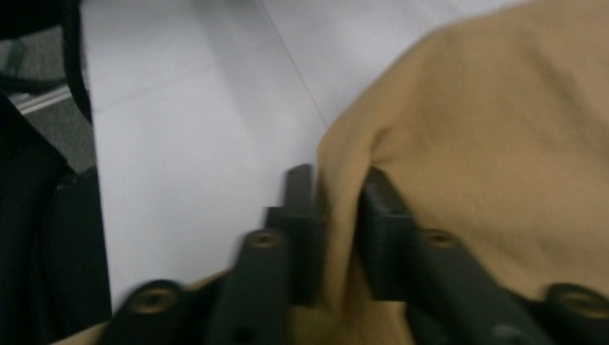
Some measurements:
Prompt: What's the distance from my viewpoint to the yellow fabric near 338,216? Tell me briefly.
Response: Roughly 87 millimeters.

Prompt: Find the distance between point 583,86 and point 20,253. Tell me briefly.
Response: That's roughly 313 millimeters.

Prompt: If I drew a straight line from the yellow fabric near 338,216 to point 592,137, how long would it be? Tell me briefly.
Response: I'd say 87 millimeters.

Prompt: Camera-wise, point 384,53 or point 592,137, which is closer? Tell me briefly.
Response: Looks like point 592,137.

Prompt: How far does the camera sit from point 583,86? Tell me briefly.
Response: About 106 millimeters.

